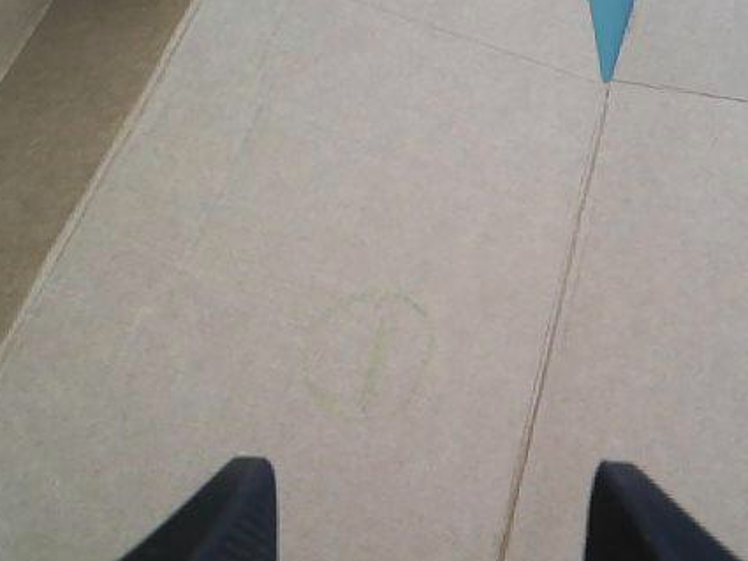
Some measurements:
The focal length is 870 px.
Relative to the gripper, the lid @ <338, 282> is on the left.
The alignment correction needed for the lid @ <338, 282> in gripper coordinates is 3.6 centimetres to the left and 4.6 centimetres down.
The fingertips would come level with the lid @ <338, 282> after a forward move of 22.5 centimetres.
